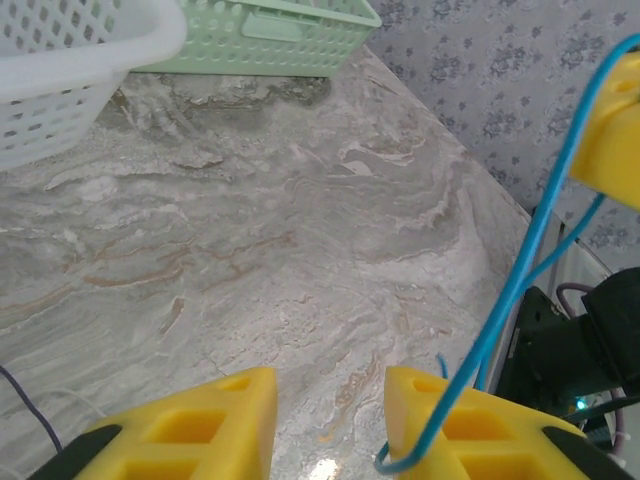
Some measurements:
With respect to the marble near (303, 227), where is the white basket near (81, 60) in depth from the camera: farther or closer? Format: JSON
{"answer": "closer"}
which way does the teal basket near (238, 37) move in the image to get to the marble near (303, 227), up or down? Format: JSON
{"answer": "down"}
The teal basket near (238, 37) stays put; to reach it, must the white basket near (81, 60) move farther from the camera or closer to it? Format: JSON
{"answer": "farther"}
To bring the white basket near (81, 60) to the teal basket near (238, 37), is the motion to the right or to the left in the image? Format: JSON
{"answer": "right"}
